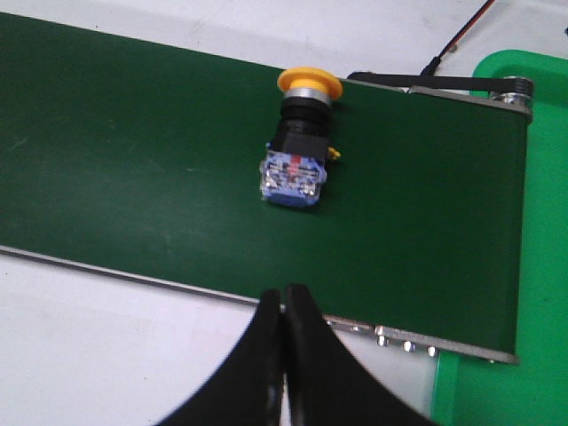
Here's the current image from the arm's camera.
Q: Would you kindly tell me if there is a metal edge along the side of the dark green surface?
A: Yes, a metal edge runs along its side.
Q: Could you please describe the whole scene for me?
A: A dark green, belt-like surface with metal edges lies across a pale tabletop, and a small part with a yellow-orange round cap and a black body rests on it. A bright green container is partly visible on the right. Dark gripper parts reach in from the bottom edge.
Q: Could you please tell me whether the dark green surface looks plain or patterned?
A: It looks plain and smooth, with no obvious pattern.
Q: Which would the camera see as farther away: the green tray @ <542, 221> or the belt @ <132, 151>?
A: The green tray
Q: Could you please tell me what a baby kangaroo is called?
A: A joey
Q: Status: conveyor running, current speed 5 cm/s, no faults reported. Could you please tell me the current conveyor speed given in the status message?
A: 5 cm/s
